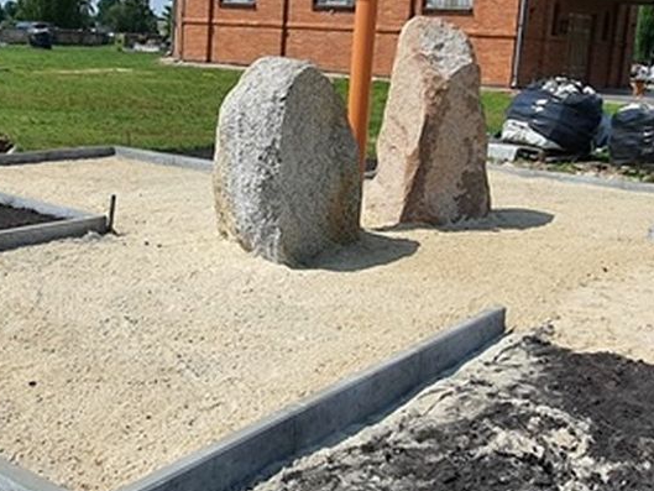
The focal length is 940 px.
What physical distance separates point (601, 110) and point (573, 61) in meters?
19.0

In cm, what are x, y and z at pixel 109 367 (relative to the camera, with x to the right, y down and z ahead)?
(-102, 57, 437)

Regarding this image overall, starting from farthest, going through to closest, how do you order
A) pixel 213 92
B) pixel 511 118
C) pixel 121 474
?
pixel 213 92, pixel 511 118, pixel 121 474

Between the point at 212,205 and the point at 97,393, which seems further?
the point at 212,205

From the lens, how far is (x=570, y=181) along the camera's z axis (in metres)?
11.2

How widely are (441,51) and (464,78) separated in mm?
290

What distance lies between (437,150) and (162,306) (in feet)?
10.8

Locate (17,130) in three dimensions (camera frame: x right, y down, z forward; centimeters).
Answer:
(-453, -168, 1336)

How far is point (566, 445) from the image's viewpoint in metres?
3.93

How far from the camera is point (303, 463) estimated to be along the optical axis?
3687mm

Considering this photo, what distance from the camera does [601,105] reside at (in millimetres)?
13804

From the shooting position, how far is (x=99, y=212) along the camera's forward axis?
7.73 metres

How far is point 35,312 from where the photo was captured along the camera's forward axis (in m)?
5.05

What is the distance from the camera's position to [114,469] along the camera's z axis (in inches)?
135

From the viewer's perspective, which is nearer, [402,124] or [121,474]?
[121,474]

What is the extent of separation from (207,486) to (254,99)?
11.2 feet

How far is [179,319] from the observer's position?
5.15 m

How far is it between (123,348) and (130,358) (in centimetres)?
14

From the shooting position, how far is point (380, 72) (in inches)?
1183

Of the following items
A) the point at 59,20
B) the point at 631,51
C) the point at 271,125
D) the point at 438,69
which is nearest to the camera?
the point at 271,125

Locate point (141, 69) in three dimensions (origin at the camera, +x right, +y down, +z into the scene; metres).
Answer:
(-6.27, -5.94, 31.11)

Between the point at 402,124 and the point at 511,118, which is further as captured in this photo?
the point at 511,118

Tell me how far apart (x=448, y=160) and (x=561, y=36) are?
2438 cm
